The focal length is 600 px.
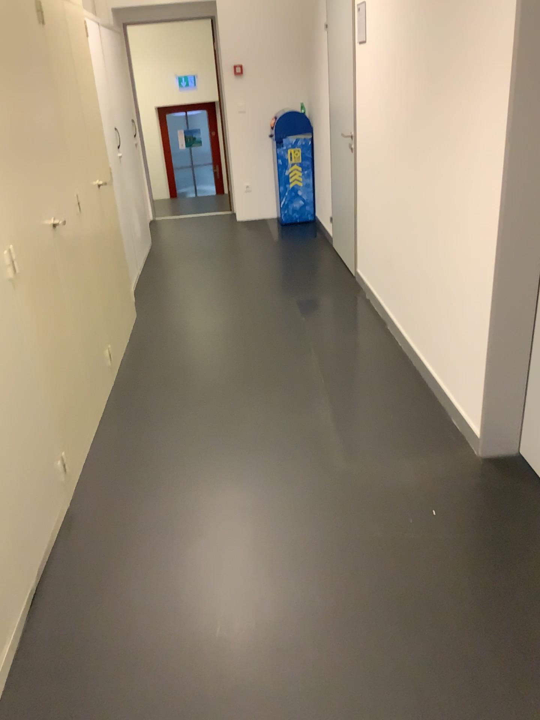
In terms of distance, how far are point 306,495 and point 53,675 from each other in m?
1.02

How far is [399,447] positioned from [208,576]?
1.00 metres

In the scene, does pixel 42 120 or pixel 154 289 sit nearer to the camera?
pixel 42 120

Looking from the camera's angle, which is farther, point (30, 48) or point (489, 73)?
point (30, 48)

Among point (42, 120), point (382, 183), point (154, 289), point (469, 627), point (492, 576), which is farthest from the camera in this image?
point (154, 289)

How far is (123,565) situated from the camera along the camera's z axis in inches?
78.7

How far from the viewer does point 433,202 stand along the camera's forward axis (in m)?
2.68

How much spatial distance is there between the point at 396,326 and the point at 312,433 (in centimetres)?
114

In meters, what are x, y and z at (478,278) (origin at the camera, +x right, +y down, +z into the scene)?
(0.78, -0.27, 2.23)

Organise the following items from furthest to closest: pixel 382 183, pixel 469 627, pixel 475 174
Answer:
pixel 382 183, pixel 475 174, pixel 469 627

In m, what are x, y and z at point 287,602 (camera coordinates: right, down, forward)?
(0.05, 0.75, 1.81)

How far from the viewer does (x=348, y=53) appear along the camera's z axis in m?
4.44

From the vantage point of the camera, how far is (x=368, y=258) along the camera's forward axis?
13.4 feet

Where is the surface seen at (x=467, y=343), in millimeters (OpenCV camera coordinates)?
(792, -36, 2398)

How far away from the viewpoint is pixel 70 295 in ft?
8.25

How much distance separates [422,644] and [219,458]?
3.72 ft

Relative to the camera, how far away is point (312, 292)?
14.3 feet

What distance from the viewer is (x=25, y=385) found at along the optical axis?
1.93 m

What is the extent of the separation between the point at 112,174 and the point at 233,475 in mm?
2262

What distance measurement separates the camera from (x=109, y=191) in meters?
3.58

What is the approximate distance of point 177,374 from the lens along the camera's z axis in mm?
3264

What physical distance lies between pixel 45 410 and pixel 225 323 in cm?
193

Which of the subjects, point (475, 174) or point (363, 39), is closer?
point (475, 174)
